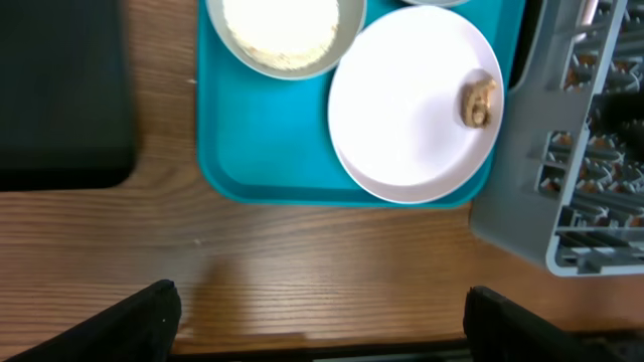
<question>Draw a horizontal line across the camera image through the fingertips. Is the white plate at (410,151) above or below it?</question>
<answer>above</answer>
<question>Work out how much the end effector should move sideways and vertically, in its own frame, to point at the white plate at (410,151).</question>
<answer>right 9.1 centimetres, down 5.0 centimetres</answer>
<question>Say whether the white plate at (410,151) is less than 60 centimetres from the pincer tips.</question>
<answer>yes</answer>
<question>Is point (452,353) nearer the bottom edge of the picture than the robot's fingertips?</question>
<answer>yes</answer>
